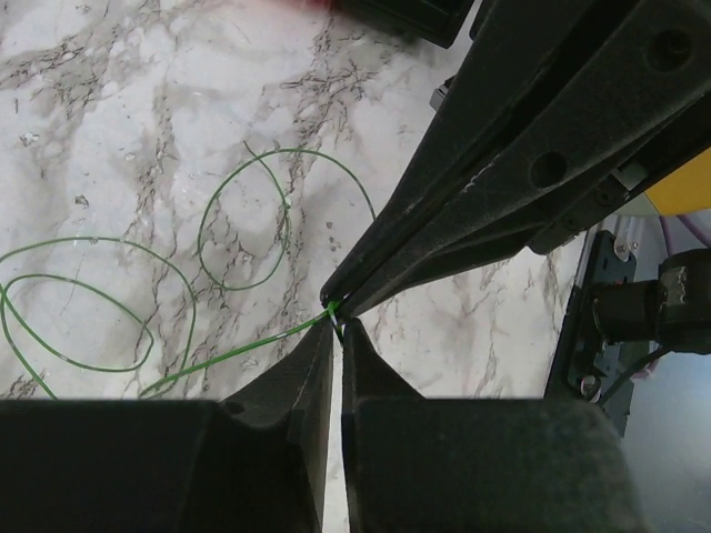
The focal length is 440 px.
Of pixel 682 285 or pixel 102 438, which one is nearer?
pixel 102 438

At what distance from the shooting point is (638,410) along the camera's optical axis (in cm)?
49.5

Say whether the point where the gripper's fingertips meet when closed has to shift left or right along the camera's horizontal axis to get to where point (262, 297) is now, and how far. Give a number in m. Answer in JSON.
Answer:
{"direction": "left", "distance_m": 0.062}

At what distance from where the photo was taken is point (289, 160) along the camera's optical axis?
0.34m

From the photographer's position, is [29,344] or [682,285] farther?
[682,285]

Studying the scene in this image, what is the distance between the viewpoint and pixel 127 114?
285 millimetres

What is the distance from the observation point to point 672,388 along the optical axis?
0.54m

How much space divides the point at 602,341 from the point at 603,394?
56 mm

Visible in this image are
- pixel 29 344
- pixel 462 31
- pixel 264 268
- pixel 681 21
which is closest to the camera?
pixel 681 21

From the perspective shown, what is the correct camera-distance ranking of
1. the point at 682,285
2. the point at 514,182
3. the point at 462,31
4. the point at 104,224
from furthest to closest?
the point at 462,31, the point at 682,285, the point at 104,224, the point at 514,182

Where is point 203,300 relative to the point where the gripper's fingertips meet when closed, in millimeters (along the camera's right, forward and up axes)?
(-97, 141, 0)

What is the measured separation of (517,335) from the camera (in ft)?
1.40

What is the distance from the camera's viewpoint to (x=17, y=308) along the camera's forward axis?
0.24 meters

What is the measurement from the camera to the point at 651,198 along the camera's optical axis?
40.6 centimetres

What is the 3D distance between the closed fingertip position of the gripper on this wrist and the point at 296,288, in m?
0.18

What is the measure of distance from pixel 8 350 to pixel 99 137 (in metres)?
0.14

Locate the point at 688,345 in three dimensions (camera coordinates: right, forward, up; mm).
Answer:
(289, 378, -65)

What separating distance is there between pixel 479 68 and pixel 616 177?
5.3 centimetres

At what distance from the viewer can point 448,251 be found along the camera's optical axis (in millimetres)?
153

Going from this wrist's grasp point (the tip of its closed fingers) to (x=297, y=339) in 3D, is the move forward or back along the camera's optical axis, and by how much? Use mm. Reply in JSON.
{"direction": "forward", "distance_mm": 168}

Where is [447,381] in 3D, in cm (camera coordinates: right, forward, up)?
(7.6, 37.5, -9.4)

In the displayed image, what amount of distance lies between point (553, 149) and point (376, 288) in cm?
6.3

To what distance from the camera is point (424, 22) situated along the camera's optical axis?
384 mm

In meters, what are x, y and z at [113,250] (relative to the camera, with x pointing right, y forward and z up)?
(-0.152, 0.268, 0.013)

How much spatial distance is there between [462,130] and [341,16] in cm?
33.1

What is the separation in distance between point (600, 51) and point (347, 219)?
0.27 m

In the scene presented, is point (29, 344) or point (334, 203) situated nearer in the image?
point (29, 344)
